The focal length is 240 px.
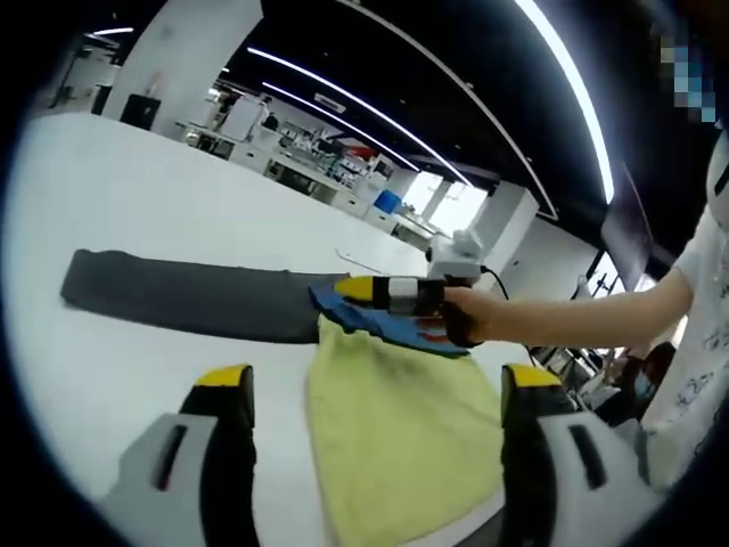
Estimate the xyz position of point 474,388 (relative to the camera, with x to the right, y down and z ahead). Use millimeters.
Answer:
(165, 205, 339)

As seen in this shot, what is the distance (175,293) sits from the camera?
0.187 meters

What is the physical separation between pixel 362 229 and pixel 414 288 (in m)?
0.777

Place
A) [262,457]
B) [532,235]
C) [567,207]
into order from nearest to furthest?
[262,457]
[567,207]
[532,235]

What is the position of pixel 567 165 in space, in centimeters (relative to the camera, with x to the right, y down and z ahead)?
(283.5, -147.1, 245.1)

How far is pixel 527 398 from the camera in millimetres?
70

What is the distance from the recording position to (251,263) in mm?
330

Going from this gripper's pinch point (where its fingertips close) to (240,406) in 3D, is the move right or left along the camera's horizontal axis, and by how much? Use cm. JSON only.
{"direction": "left", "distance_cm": 5.0}

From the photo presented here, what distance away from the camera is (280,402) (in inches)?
6.65

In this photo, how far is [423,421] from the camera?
22.6 centimetres

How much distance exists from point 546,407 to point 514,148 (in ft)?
13.133

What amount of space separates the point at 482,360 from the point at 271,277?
45.6 centimetres

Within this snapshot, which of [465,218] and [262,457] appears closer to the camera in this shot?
[262,457]

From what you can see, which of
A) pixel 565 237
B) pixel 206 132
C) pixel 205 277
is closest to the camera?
pixel 205 277

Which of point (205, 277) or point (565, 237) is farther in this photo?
point (565, 237)

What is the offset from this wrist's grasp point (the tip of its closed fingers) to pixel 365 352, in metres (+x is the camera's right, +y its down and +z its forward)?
(-0.011, 0.059, 0.163)

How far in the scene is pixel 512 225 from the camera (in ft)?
13.446

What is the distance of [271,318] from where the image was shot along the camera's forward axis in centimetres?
25.3

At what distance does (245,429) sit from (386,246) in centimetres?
93.1

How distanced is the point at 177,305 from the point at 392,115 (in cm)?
554.0

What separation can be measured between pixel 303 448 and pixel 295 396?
0.175ft

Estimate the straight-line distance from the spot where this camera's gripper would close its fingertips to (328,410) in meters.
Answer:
0.108

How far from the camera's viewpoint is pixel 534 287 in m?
4.261

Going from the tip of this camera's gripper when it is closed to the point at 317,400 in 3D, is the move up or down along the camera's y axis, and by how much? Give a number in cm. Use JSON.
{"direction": "down", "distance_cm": 7.2}

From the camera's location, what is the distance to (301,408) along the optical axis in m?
0.175

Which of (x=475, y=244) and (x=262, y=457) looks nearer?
(x=262, y=457)

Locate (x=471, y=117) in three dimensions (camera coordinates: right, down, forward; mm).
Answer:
(1540, -2384, 3120)
